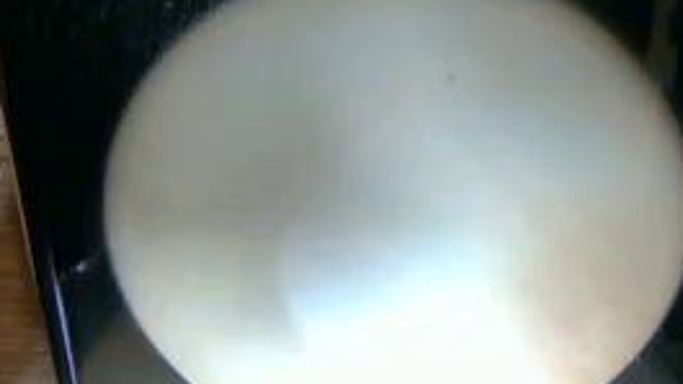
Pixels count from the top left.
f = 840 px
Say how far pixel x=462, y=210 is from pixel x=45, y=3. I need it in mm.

41 millimeters

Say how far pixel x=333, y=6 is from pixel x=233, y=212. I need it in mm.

21 millimeters

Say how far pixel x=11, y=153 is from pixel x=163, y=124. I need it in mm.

17 millimeters

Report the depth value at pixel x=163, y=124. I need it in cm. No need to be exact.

8 centimeters

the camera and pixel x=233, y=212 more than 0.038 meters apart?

yes

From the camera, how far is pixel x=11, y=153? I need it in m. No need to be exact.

0.08 meters

